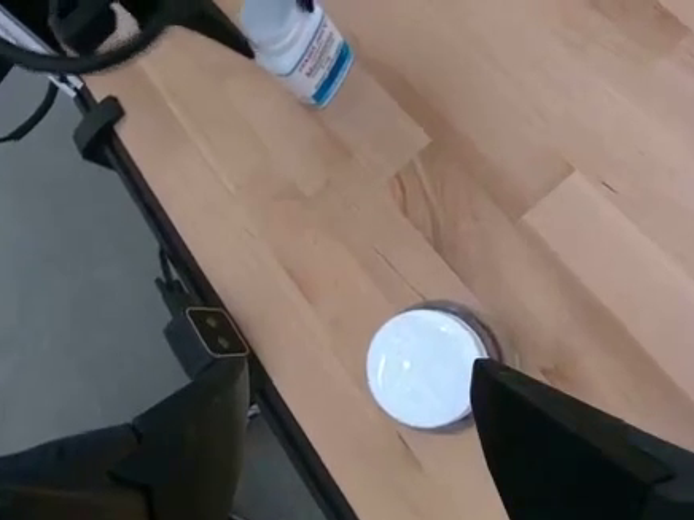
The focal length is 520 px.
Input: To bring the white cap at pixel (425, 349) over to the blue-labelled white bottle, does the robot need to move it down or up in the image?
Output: up
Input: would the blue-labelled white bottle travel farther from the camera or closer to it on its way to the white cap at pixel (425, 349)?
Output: closer
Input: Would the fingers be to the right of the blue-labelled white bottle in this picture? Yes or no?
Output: Yes.
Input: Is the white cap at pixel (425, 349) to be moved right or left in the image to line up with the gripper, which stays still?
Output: left
